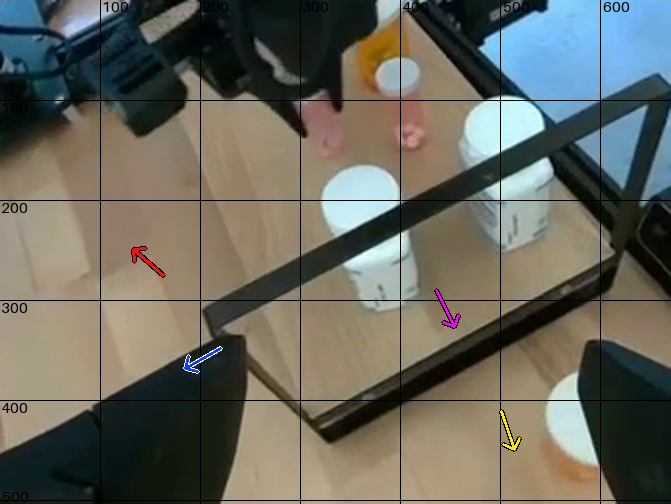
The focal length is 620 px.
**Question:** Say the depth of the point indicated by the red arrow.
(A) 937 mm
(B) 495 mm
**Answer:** (B)

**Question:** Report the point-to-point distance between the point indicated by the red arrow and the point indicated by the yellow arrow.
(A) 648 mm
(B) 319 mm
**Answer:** (B)

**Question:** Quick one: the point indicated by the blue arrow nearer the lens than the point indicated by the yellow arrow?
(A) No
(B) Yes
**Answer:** (B)

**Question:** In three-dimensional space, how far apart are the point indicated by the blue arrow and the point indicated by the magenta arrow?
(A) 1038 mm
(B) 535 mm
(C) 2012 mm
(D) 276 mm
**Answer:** (D)

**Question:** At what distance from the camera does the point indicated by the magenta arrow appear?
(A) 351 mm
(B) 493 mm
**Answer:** (A)

